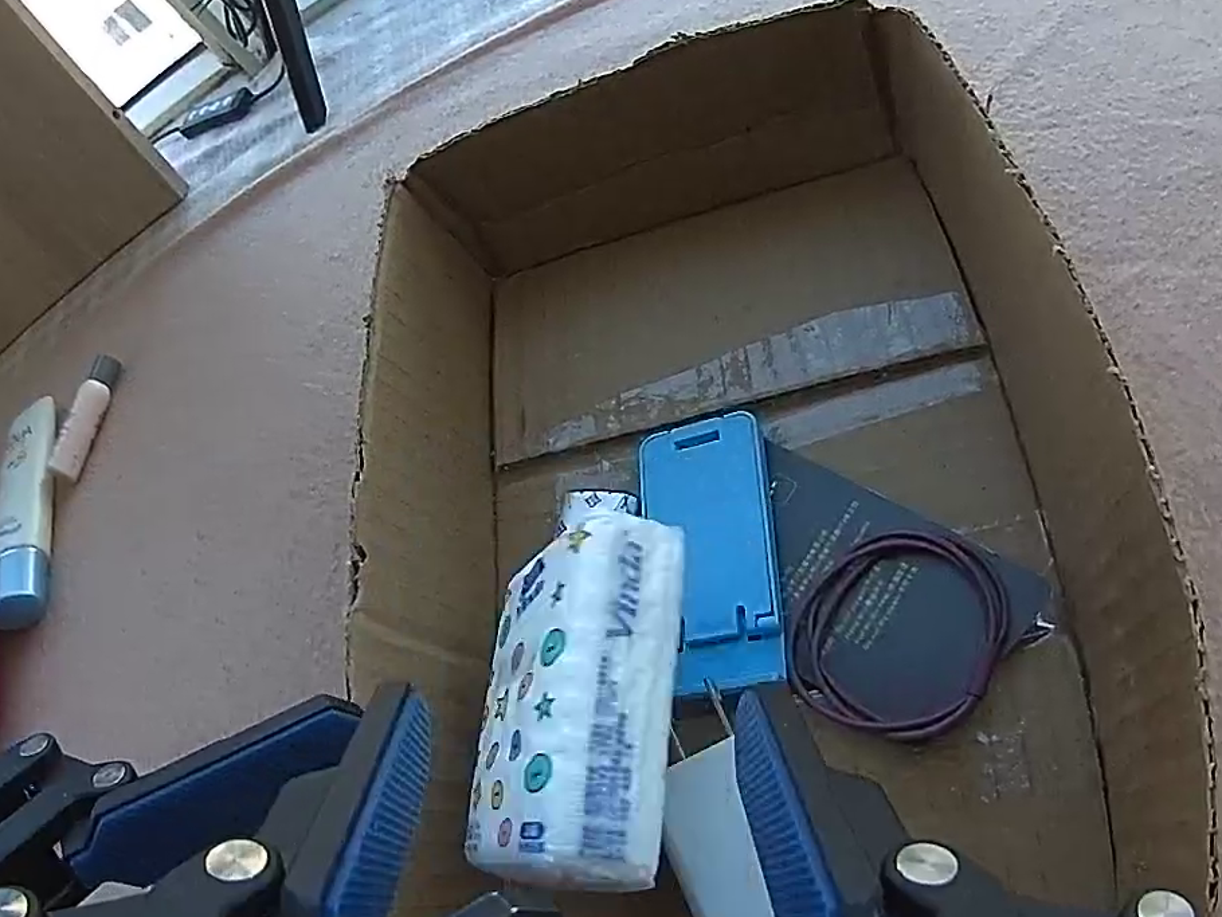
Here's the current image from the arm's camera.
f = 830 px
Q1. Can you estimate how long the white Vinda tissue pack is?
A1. roughly 7.6 cm

